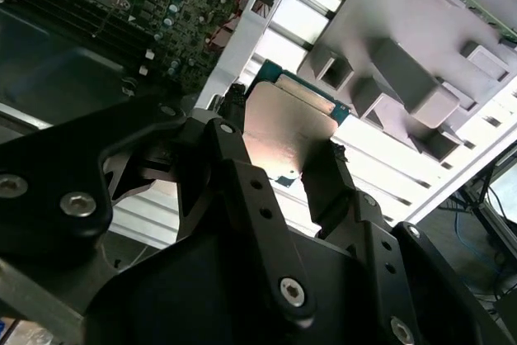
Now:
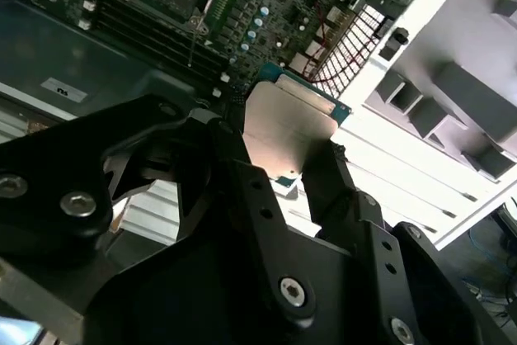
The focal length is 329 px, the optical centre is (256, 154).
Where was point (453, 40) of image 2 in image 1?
[386, 15]
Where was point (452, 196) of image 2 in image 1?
[405, 182]
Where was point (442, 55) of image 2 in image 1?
[376, 31]
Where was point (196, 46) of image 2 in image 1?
[120, 22]
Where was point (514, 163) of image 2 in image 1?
[456, 145]
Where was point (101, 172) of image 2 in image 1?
on the gripper
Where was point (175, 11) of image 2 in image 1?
out of view
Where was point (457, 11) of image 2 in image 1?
out of view
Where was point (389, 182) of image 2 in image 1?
hidden
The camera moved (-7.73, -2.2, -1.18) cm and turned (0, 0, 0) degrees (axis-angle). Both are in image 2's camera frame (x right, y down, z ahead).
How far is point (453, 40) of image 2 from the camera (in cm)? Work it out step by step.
Same point in image 1: (386, 15)
Lens distortion: small
With the camera's turn undone = (386, 15) rotated by (0, 0, 0) degrees = (386, 15)
Parallax in x = 386 - 453 = -67 px
Pixels from centre = 386 - 256 = 130 px
Depth = (focal length * move right - pixels from centre * move ahead) / parallax = (329 * (-7.73) - 130 * (-1.18)) / (-67) = (-2543.17 - (-153.4)) / (-67) = -2389.77 / (-67) = 35.7 cm
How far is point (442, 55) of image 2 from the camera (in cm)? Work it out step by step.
Same point in image 1: (376, 31)
Lens distortion: small
With the camera's turn undone = (376, 31) rotated by (0, 0, 0) degrees = (376, 31)
Parallax in x = 376 - 442 = -66 px
Pixels from centre = 376 - 256 = 120 px
Depth = (focal length * move right - pixels from centre * move ahead) / parallax = (329 * (-7.73) - 120 * (-1.18)) / (-66) = (-2543.17 - (-141.6)) / (-66) = -2401.57 / (-66) = 36.4 cm
